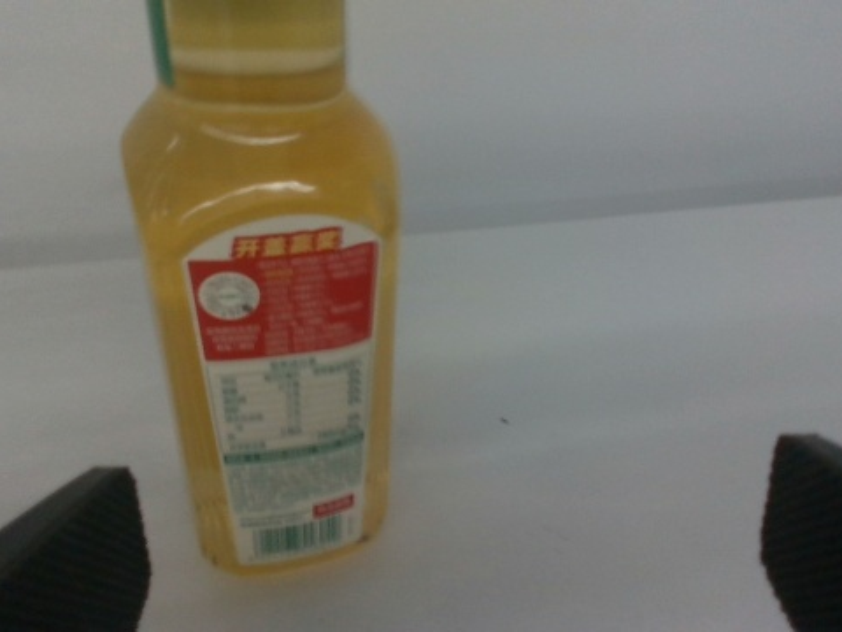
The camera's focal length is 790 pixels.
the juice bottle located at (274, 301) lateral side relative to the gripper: Left.
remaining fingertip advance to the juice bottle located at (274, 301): 71 millimeters.
